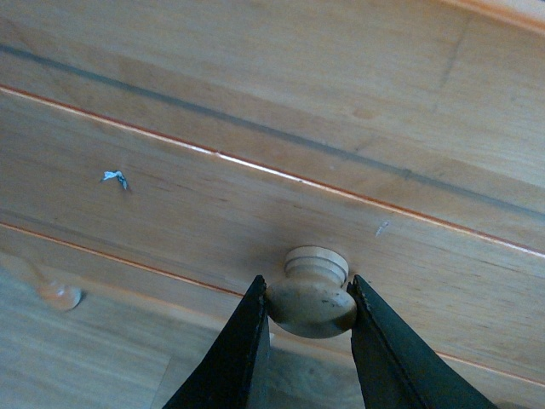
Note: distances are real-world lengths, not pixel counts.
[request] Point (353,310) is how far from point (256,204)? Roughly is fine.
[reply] 4 centimeters.
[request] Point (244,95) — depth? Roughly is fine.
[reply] 6 centimeters.
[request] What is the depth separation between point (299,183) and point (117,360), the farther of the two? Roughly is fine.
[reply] 30 centimeters.
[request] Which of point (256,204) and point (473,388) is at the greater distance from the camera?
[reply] Point (256,204).
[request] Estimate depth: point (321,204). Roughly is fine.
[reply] 8 centimeters.
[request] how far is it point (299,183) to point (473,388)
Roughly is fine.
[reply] 5 centimeters.
